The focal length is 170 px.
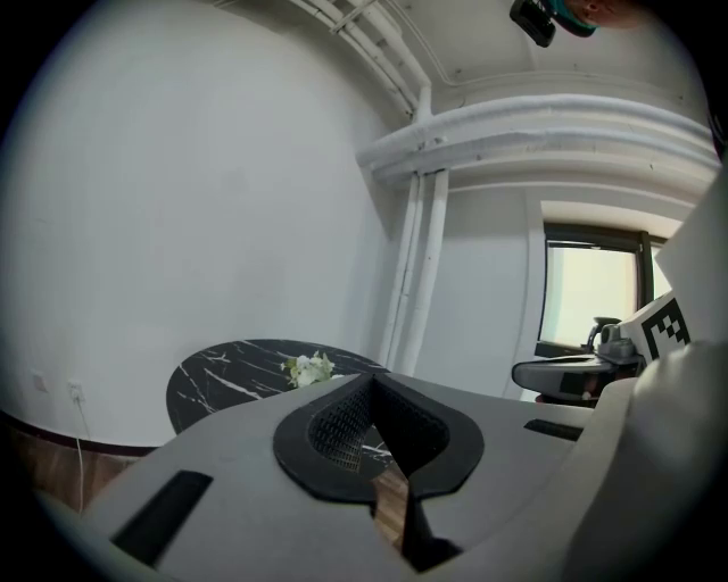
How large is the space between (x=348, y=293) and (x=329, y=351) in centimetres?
44.3

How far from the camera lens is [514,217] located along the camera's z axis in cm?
82.3

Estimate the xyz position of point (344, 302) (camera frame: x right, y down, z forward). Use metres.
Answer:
(-0.160, 0.084, 1.148)

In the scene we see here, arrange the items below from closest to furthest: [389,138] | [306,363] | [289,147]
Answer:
[306,363], [289,147], [389,138]

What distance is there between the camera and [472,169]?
0.94m

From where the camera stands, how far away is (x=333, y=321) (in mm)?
1098

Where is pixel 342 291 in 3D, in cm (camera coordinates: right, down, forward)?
(-16.5, 0.7, 112.8)

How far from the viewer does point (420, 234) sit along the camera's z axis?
1.04 metres

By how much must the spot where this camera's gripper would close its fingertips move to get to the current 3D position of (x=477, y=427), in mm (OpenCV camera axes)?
(31, -4, -65)

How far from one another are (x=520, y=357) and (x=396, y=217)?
4.372 feet

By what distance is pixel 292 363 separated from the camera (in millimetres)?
488

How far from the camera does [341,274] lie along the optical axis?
1.11 m

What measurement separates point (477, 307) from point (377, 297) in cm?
73.9

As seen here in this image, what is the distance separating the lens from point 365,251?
1244mm

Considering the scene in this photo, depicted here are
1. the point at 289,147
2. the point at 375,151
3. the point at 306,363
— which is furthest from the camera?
the point at 375,151

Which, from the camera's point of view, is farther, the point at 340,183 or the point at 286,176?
the point at 340,183

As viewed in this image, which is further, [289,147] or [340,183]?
[340,183]

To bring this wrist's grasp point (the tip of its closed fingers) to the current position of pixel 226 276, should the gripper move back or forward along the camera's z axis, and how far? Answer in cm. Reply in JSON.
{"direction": "forward", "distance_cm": 52.2}

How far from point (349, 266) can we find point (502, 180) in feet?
4.02

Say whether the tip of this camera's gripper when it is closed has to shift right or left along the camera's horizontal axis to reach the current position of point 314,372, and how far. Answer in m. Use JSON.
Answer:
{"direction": "left", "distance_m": 0.171}

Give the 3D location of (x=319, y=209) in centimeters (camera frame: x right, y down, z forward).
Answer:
(-28.3, -47.1, 92.8)

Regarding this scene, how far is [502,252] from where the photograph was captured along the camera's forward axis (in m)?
0.86

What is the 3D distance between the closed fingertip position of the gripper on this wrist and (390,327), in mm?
968

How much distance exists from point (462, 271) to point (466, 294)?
0.15m

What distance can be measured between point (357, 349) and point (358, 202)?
1089mm

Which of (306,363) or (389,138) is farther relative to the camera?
(389,138)

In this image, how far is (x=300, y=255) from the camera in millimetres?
890
